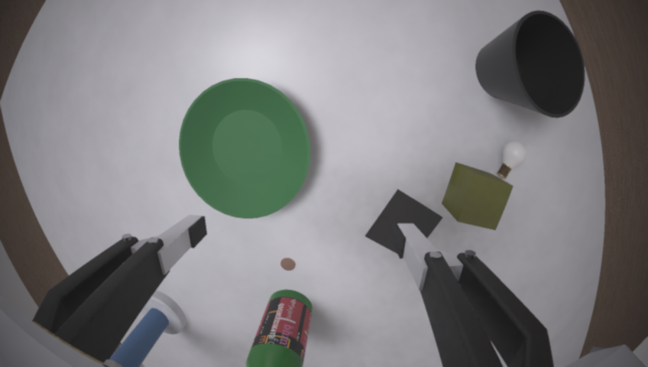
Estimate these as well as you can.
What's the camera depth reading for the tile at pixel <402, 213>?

~0.284 meters

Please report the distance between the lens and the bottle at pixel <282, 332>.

~0.257 meters

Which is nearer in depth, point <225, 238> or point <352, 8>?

point <352, 8>

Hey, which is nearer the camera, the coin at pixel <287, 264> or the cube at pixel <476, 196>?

the cube

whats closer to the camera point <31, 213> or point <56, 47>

point <56, 47>

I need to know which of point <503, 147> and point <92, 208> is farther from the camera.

point <92, 208>

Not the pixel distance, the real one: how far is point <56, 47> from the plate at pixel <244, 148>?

~0.432 meters

